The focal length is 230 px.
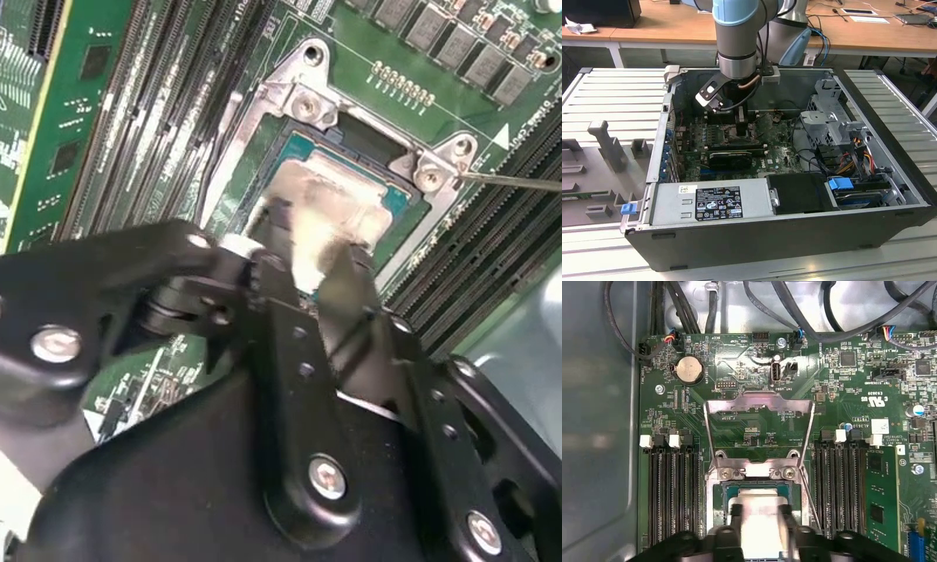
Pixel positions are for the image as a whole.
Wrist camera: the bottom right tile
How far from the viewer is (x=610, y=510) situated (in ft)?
0.478

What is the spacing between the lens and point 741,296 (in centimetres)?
19.8

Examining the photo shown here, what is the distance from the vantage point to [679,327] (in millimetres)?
198

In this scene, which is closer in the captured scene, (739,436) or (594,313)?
(594,313)

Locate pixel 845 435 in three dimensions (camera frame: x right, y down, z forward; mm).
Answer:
(68, 8, 163)

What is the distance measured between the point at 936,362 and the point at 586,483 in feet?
0.830

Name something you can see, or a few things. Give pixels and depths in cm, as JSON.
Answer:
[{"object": "cpu cover", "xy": [758, 402], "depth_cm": 17.5}, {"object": "green motherboard", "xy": [755, 357], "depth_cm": 18.1}]

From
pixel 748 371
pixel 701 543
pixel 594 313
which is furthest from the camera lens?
pixel 748 371

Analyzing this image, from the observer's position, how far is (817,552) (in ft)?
0.294

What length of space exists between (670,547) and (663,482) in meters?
0.081

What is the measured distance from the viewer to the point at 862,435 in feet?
0.527

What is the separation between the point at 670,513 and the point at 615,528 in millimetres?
36

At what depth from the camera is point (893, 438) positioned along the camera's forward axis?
0.574 ft

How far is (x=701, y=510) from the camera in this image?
17.2 cm

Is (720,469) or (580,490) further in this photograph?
(720,469)

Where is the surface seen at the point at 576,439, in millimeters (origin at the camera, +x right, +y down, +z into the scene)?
(-88, 8, 117)

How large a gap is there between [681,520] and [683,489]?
0.91 inches

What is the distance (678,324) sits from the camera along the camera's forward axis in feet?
0.651
